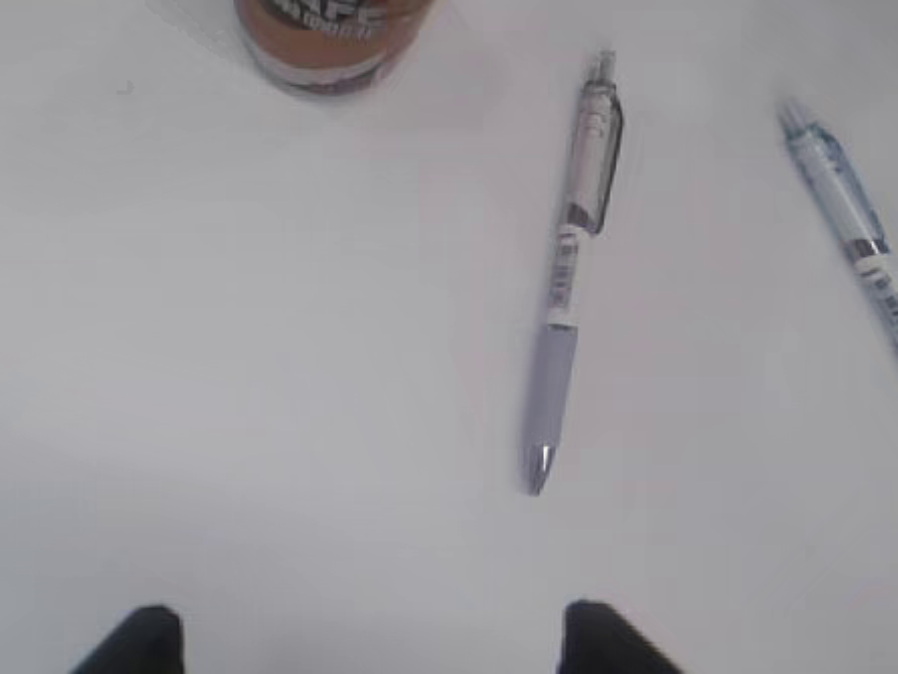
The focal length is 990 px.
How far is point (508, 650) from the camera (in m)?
0.302
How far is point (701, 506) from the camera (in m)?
0.318
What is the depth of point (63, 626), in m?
0.276
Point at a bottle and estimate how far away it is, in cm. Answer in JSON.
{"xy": [325, 27], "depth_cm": 24.9}
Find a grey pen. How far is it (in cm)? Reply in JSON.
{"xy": [822, 161], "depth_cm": 33.1}
